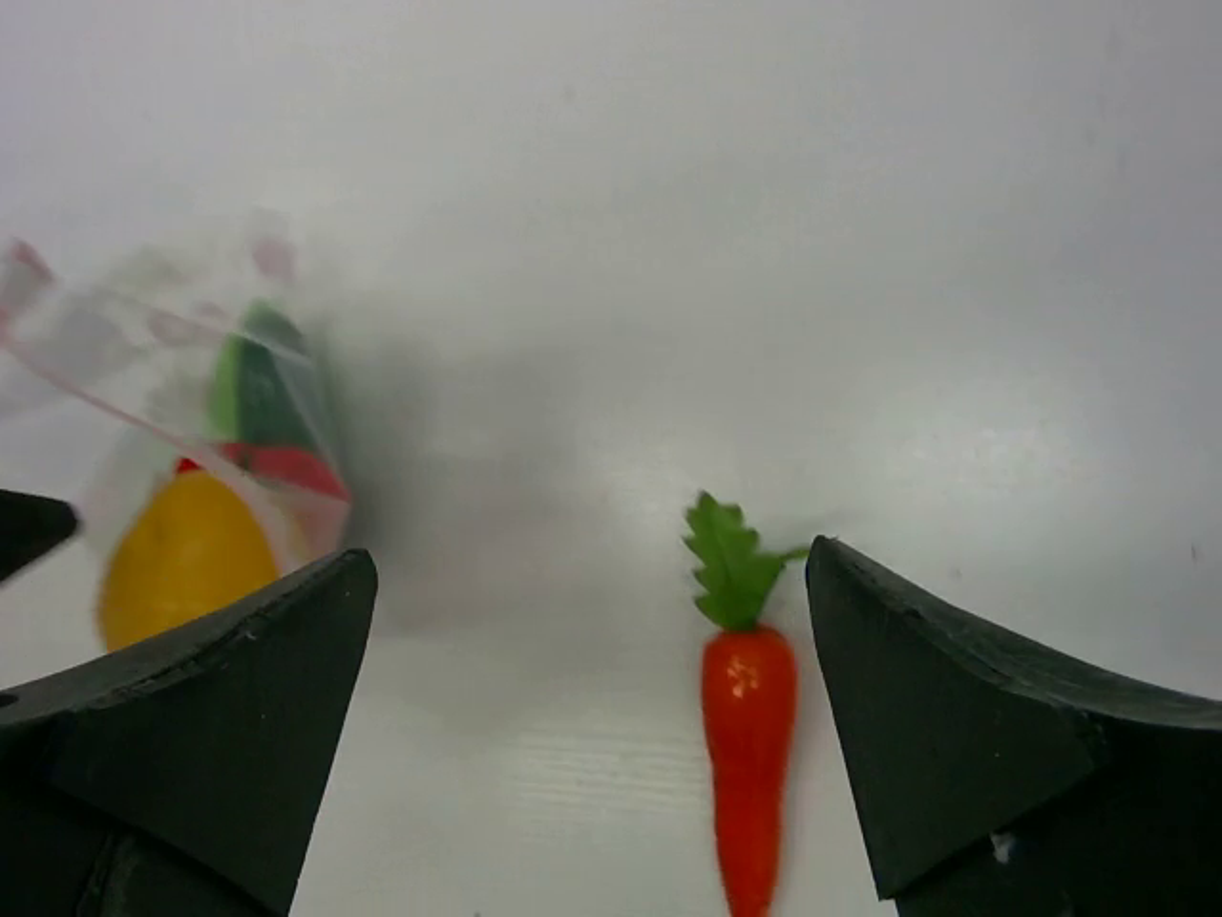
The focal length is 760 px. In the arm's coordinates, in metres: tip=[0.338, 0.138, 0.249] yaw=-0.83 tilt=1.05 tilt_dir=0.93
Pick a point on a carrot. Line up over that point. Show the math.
Carrot: pixel (749, 669)
Going straight down, the gripper lands at: (754, 567)
Offset right in the image ≈ -0.001 m
Offset up in the image ≈ -0.043 m
Image right, in the arm's axes = (cos(yaw), sin(yaw)) = (cos(-0.83), sin(-0.83)) = (0.675, -0.738)
Image up, in the arm's axes = (-sin(yaw), cos(yaw)) = (0.738, 0.675)
Move = offset right × image right + offset up × image up = -0.001 × (0.675, -0.738) + (-0.043) × (0.738, 0.675) = (-0.032, -0.028) m
New position = tip + move = (0.338, 0.138) + (-0.032, -0.028) = (0.306, 0.110) m
Length of the move = √((-0.032)² + (-0.028)²) = 0.043 m
Lined up before the move (within 0.02 m)? 0.043 ≥ 0.02, so no
